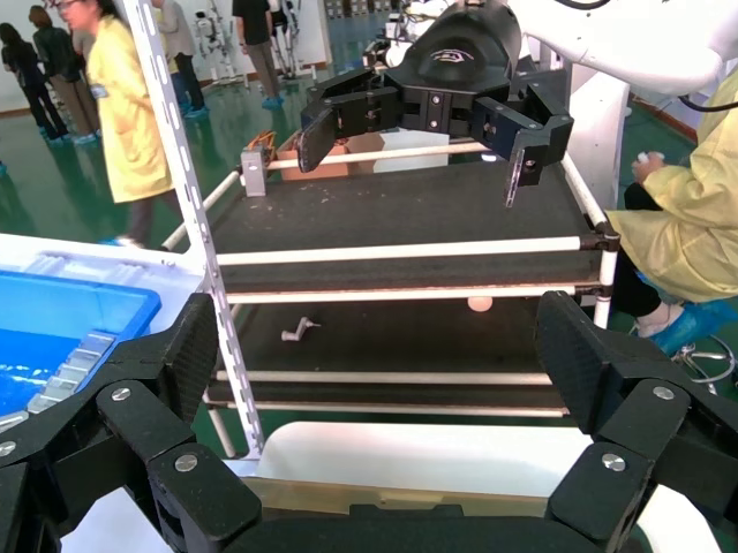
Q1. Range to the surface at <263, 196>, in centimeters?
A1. Approximately 166.3 centimeters.

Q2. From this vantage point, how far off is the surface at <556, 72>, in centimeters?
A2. I'd say 194.7 centimeters.

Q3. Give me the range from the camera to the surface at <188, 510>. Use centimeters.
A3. Around 7.5 centimeters.

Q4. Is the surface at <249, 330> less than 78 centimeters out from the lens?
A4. nope

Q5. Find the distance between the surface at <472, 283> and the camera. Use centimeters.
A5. Close to 116.1 centimeters.

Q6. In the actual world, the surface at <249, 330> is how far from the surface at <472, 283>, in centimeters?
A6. 74.0 centimeters or so.

